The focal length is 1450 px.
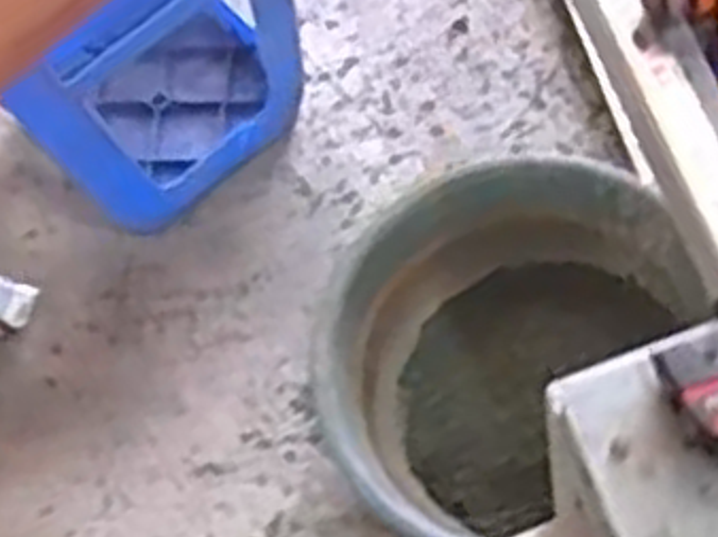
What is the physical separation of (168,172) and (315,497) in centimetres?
40.9

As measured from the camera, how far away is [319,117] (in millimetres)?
1633

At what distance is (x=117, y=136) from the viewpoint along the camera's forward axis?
1.625m

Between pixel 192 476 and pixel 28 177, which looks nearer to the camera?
pixel 192 476

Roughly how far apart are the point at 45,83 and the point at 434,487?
61.7 cm

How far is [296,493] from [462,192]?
343 mm

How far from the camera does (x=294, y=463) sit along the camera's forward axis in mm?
1464

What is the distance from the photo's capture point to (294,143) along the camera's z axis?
1.626 m

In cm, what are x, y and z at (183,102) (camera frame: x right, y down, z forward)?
(-19.5, -18.5, 163.2)

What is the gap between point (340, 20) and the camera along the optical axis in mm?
1684

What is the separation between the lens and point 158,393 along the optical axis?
5.006ft

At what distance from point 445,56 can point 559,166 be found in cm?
29.9

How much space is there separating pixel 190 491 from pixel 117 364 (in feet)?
0.558

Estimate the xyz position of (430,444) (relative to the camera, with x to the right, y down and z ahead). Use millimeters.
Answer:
(72, 177, 1454)

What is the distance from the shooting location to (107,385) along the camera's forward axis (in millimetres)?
1544

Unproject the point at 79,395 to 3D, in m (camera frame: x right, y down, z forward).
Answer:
(-0.290, 0.133, 1.541)

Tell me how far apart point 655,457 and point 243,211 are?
0.983 meters

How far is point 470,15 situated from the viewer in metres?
1.654

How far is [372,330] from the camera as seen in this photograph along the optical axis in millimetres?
1439
